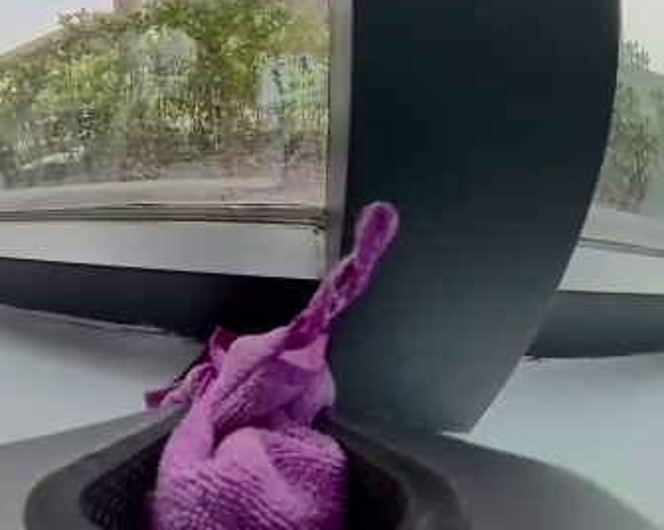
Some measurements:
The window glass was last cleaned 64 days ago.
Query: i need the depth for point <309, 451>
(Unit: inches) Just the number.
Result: 3.0
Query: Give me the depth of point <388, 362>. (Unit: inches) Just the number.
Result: 4.1
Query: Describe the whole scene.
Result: A crumpled purple cloth sits at the dark gripper in the foreground, with one twisted end sticking up. Behind it are pale surfaces and a wide dark upright post. Green bushes can be seen through the glass in the background.
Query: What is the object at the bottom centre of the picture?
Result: It is a crumpled purple cloth.
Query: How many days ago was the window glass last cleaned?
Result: The window glass was last cleaned 64 days ago.
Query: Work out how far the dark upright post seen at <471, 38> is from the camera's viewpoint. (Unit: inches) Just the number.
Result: 2.3
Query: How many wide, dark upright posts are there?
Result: Just one.
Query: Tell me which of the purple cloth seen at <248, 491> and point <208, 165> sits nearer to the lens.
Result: purple cloth seen at <248, 491>
